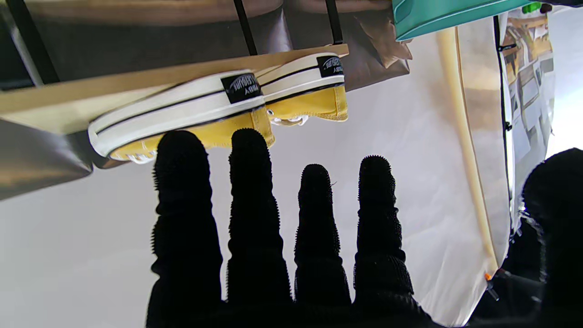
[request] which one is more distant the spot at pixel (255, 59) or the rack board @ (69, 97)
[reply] The spot at pixel (255, 59).
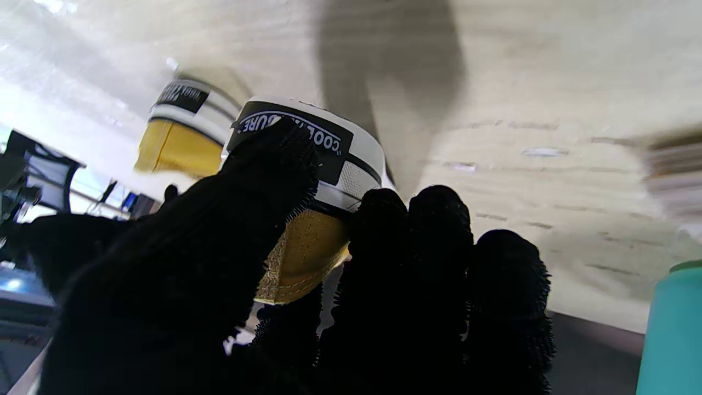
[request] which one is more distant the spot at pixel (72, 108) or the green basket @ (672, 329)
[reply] The spot at pixel (72, 108).
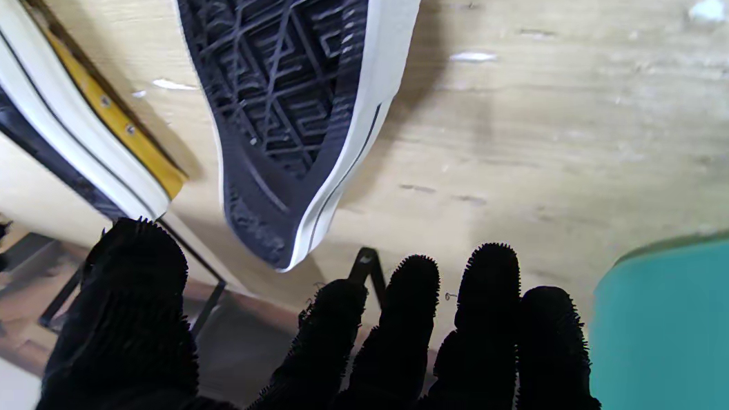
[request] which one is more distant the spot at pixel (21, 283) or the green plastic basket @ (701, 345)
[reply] The spot at pixel (21, 283).
